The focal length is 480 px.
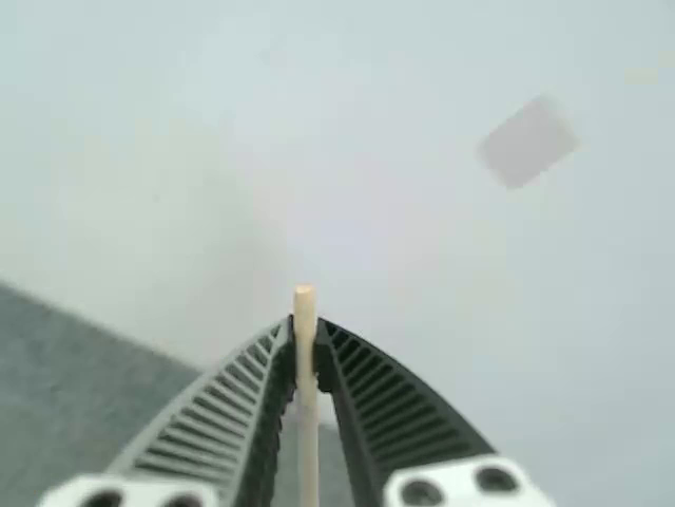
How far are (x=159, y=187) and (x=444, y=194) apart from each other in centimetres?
20.7

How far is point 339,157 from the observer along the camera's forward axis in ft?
1.091

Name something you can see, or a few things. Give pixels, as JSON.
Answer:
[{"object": "wooden chopstick", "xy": [307, 424]}]

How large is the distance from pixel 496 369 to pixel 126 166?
0.387 meters

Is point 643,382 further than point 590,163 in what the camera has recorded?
Yes

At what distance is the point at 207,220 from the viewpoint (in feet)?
1.186

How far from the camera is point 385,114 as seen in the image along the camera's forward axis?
0.314 m

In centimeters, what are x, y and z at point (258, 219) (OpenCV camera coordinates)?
(-5.1, -2.3, 35.9)

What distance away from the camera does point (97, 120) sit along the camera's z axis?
0.309 metres

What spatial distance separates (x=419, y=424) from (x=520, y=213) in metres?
0.309

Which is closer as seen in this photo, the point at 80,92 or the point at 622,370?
the point at 80,92

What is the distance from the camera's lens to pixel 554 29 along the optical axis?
27.5 cm

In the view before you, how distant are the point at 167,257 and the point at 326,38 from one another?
21.3 centimetres

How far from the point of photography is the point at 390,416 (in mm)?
92

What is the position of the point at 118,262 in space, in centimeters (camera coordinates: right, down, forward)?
(-17.1, 1.1, 39.4)

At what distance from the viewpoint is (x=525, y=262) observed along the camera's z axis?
392 millimetres

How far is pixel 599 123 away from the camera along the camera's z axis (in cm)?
31.1
